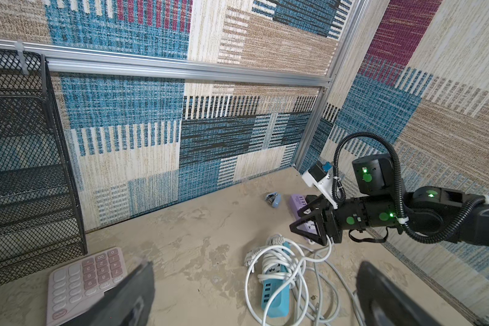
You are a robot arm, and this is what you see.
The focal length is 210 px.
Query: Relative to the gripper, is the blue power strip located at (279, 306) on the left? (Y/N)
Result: N
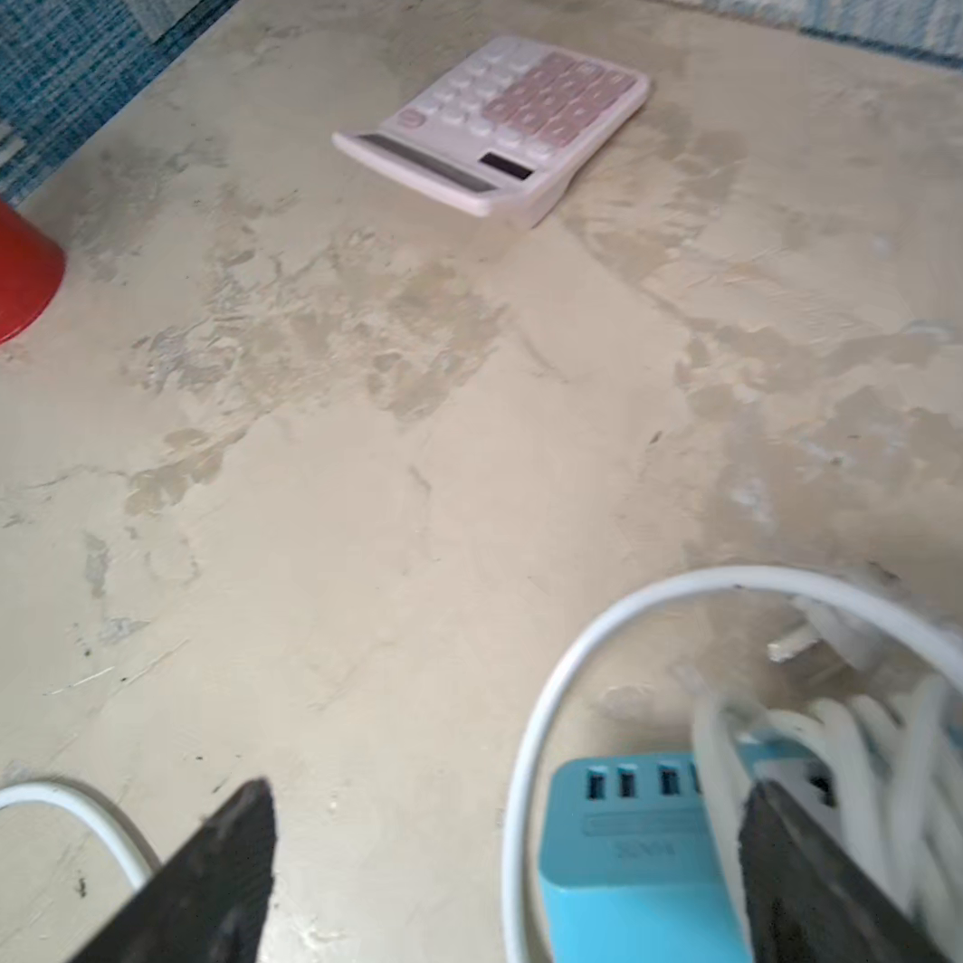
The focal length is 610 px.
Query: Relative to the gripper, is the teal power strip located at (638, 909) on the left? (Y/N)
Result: N
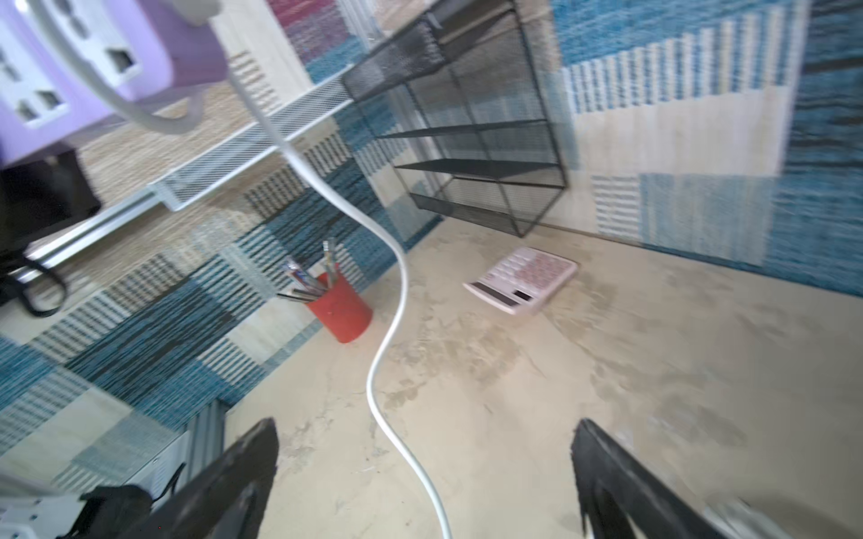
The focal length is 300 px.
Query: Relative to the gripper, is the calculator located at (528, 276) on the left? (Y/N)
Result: N
